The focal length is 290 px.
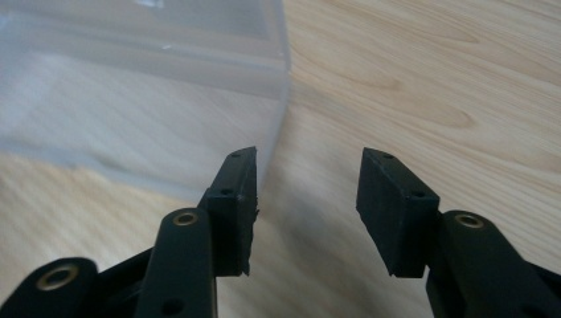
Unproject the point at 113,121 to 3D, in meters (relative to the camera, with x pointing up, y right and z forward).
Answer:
(0.020, -0.091, 0.155)

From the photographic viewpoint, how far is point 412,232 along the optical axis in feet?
0.232

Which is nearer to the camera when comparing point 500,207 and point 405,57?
point 500,207

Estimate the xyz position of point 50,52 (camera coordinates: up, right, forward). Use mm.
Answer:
(68, -147, 183)

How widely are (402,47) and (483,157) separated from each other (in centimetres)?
8.0

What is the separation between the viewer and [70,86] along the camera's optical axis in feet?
0.551

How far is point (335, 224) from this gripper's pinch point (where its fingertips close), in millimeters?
31

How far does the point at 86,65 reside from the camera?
17.6 centimetres

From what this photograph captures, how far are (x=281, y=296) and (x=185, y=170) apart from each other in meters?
0.072

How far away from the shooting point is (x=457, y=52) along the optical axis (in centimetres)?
17.2

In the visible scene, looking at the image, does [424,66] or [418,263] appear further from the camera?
[424,66]

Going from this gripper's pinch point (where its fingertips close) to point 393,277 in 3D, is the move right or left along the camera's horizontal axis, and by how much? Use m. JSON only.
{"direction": "right", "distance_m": 0.037}

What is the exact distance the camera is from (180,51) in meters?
0.179

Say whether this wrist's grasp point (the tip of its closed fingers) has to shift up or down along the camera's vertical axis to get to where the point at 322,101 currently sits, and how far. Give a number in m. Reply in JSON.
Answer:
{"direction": "up", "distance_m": 0.038}

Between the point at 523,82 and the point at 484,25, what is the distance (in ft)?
0.156

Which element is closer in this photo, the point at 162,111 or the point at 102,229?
the point at 102,229

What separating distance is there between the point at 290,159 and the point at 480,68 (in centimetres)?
12.6

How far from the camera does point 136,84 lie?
167 millimetres

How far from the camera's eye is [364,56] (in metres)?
0.172

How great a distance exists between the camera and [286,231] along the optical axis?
126 millimetres

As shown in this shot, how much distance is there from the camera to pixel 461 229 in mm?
62

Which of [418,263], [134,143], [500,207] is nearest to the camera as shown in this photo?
[418,263]

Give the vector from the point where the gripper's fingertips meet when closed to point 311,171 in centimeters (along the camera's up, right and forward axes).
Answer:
(0.0, 0.6, 2.6)

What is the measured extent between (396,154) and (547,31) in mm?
139

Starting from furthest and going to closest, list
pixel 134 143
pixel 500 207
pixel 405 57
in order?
pixel 405 57 > pixel 134 143 > pixel 500 207

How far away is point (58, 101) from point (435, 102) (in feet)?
0.694

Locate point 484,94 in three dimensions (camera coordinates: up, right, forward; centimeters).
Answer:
(3.5, 11.3, 15.7)
